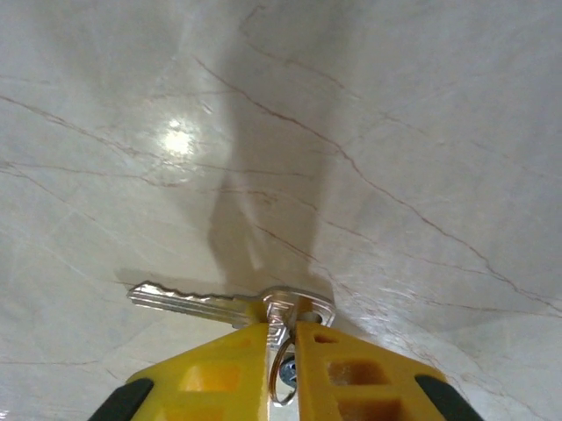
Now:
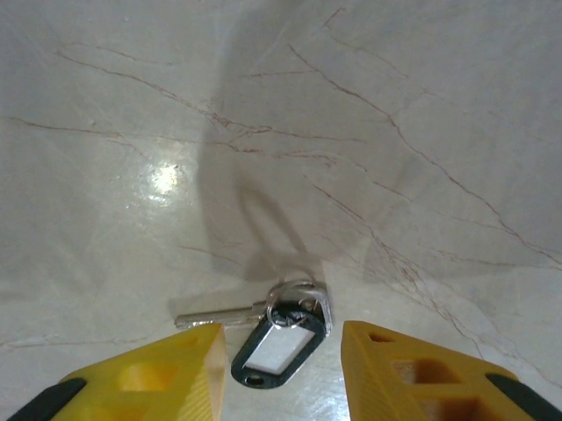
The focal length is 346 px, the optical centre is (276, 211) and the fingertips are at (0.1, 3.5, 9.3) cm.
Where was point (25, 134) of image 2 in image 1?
out of view
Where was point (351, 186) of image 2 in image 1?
[299, 225]
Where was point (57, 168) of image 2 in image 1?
out of view
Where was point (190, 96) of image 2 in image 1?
[82, 122]
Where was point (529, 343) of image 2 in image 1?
[519, 384]
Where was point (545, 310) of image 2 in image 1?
[541, 355]
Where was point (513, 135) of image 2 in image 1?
[505, 171]
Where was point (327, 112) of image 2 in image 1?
[258, 141]
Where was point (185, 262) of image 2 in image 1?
[120, 296]
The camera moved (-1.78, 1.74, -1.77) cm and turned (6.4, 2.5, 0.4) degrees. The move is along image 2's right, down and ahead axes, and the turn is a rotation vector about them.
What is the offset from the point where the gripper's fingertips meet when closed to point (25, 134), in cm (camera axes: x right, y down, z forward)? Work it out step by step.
Match in image 1: out of view, so can't triangulate
Depth by eye: about 8.5 cm
Right of the camera = (x - centre x) * depth / focal length = (25 - 276) * 8.5 / 346 = -6.2 cm
Down from the camera = (y - centre y) * depth / focal length = (134 - 211) * 8.5 / 346 = -1.9 cm
From the fingertips = (right, down, depth) - fingertips = (-6.2, -1.9, 8.5) - (0.1, 3.5, 9.3) = (-6.3, -5.4, -0.8) cm
Would closing now pinch that exact spot? no
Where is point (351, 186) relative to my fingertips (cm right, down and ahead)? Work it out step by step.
Match in image 1: (299, 225)
Lens distortion: small
With the camera's turn undone = (299, 225) rotated by (-6.4, -2.5, -0.4) degrees = (284, 264)
Parallax in y = 264 - 186 = 78 px
Pixels from centre = 264 - 211 = 53 px
Depth = (focal length * move down - pixels from centre * move ahead) / parallax = (346 * 1.74 - 53 * (-1.77)) / 78 = (602.04 - (-93.81)) / 78 = 695.85 / 78 = 8.9 cm
Right of the camera = (x - centre x) * depth / focal length = (351 - 276) * 8.9 / 346 = 1.9 cm
Down from the camera = (y - centre y) * depth / focal length = (186 - 211) * 8.9 / 346 = -0.6 cm
From the fingertips = (right, down, depth) - fingertips = (1.9, -0.6, 8.9) - (0.1, 3.5, 9.3) = (1.8, -4.1, -0.4) cm
Would closing now pinch that exact spot? no
